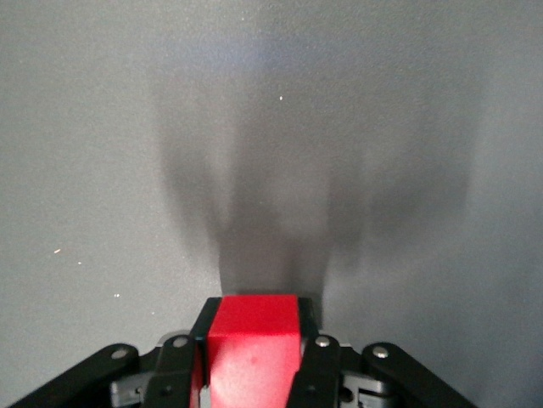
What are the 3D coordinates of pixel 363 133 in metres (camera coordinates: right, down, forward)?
(0.039, -0.031, 0.143)

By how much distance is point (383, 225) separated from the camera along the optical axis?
0.15 metres

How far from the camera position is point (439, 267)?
16.0 centimetres

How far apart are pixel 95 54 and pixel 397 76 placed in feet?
0.42

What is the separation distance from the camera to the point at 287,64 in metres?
0.14

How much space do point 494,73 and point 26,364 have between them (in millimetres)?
275

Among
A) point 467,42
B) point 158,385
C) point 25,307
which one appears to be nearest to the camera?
point 158,385

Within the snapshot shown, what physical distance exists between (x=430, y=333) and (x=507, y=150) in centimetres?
9.8

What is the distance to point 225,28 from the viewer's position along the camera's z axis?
0.13m

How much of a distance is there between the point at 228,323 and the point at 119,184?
82 mm

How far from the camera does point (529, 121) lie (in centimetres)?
14.0

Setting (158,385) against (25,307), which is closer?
(158,385)

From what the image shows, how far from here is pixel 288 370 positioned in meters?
0.12

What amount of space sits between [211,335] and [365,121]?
0.349ft

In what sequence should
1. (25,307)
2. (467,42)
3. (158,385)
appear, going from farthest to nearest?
(25,307), (467,42), (158,385)

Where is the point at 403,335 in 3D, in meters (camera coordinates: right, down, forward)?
(0.068, 0.068, 0.171)

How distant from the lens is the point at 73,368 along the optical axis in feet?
0.34

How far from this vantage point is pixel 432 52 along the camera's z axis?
13.3 centimetres

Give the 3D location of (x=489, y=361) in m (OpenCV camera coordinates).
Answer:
(0.116, 0.084, 0.175)

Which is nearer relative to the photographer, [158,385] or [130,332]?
[158,385]

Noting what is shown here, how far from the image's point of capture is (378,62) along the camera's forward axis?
135mm

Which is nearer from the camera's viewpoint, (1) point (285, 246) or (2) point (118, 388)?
(2) point (118, 388)

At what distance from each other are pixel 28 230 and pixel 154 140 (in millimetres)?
81
